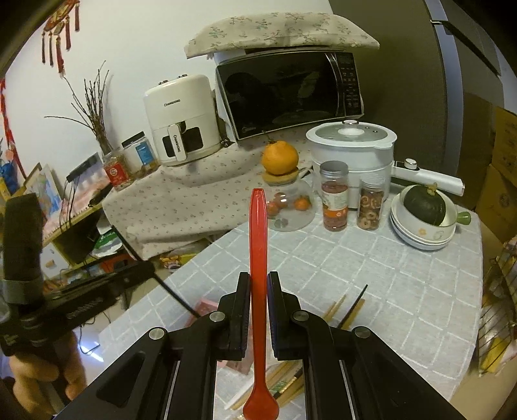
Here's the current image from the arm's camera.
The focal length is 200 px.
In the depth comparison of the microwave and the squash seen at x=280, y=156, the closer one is the squash.
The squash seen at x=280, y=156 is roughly 8 cm across.
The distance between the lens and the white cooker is 34 cm.
